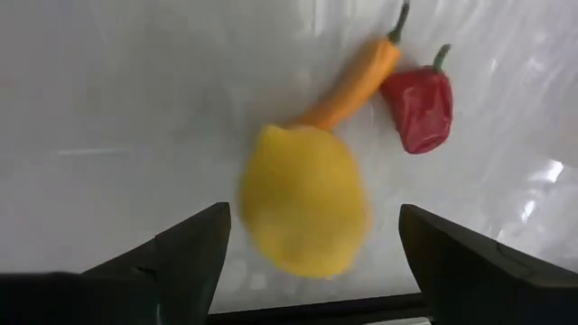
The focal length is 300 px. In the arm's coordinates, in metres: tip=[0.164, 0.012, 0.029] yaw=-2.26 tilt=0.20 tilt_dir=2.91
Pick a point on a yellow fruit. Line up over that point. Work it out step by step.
Yellow fruit: pixel (302, 202)
Going straight down, the gripper lands at: (319, 215)
Offset right in the picture ~ -0.007 m
Offset up in the picture ~ 0.010 m
Picture right, in the arm's axes = (cos(yaw), sin(yaw)) = (cos(-2.26), sin(-2.26)) = (-0.636, -0.772)
Picture up, in the arm's axes = (-sin(yaw), cos(yaw)) = (0.772, -0.636)
Move = offset right * picture right + offset up * picture up = -0.007 * (-0.636, -0.772) + 0.010 * (0.772, -0.636) = (0.012, -0.001) m
Goal = tip + move = (0.164, 0.012) + (0.012, -0.001) = (0.176, 0.011) m
Distance to move = sqrt(0.012**2 + (-0.001)**2) = 0.012 m
Lined up already (within 0.02 m)? 0.012 < 0.02, so yes
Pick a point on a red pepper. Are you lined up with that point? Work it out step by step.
Red pepper: pixel (419, 105)
Going straight down, the gripper lands at: (319, 215)
Offset right in the picture ~ 0.041 m
Offset up in the picture ~ 0.034 m
Picture right, in the arm's axes = (cos(yaw), sin(yaw)) = (cos(-2.26), sin(-2.26)) = (-0.636, -0.772)
Picture up, in the arm's axes = (-sin(yaw), cos(yaw)) = (0.772, -0.636)
Move = offset right * picture right + offset up * picture up = 0.041 * (-0.636, -0.772) + 0.034 * (0.772, -0.636) = (0.000, -0.053) m
Goal = tip + move = (0.164, 0.012) + (0.000, -0.053) = (0.164, -0.041) m
Distance to move = sqrt(0.000**2 + (-0.053)**2) = 0.053 m
Lined up (within 0.02 m)? 0.053 >= 0.02, so no
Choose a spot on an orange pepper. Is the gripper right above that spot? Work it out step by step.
Orange pepper: pixel (354, 88)
Going straight down, the gripper lands at: (319, 215)
Offset right in the picture ~ 0.017 m
Offset up in the picture ~ 0.039 m
Picture right, in the arm's axes = (cos(yaw), sin(yaw)) = (cos(-2.26), sin(-2.26)) = (-0.636, -0.772)
Picture up, in the arm's axes = (-sin(yaw), cos(yaw)) = (0.772, -0.636)
Move = offset right * picture right + offset up * picture up = 0.017 * (-0.636, -0.772) + 0.039 * (0.772, -0.636) = (0.019, -0.038) m
Goal = tip + move = (0.164, 0.012) + (0.019, -0.038) = (0.183, -0.026) m
Distance to move = sqrt(0.019**2 + (-0.038)**2) = 0.042 m
Lined up (within 0.02 m)? 0.042 >= 0.02, so no
